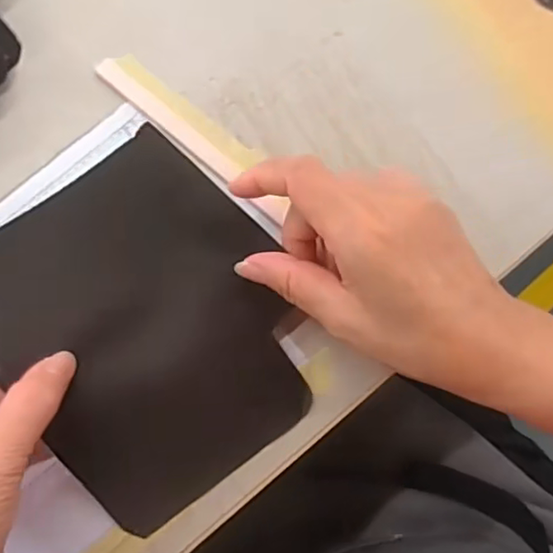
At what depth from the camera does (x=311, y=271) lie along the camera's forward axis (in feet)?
0.957

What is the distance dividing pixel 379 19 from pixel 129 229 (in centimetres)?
17.9

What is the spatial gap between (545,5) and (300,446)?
0.913 ft

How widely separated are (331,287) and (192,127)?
120 millimetres

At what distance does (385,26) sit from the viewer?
1.121 ft

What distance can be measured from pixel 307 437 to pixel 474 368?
0.102 metres

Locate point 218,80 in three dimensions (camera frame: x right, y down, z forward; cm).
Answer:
(-3.1, -10.7, 33.9)

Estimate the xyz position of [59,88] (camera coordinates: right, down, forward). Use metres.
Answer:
(-0.115, -0.100, 0.335)

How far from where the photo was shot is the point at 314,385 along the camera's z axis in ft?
1.076

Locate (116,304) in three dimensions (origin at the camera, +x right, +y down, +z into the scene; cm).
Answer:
(-8.0, 1.4, 31.8)

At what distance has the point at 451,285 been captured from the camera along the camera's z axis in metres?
0.264

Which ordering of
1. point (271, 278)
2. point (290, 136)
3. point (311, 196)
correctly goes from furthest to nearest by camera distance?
1. point (290, 136)
2. point (271, 278)
3. point (311, 196)

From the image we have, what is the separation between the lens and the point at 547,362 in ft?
0.885

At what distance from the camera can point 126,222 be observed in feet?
1.062

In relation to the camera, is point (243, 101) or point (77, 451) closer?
point (77, 451)

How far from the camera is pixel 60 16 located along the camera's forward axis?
1.115 ft

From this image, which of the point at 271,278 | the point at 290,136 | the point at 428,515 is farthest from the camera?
the point at 428,515

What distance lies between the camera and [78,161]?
1.089ft

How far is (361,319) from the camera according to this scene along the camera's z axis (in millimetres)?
275

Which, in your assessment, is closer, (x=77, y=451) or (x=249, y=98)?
(x=77, y=451)

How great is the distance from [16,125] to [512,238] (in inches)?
10.71

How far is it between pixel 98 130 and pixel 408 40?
0.176 metres
